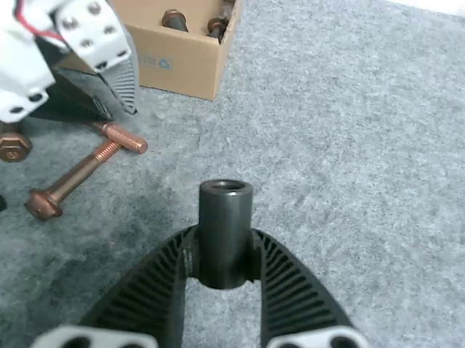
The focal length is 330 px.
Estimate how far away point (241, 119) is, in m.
0.246
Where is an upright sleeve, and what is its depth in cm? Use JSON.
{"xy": [225, 210], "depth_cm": 11.0}
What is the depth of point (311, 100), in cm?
26.8
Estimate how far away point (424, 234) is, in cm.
20.9
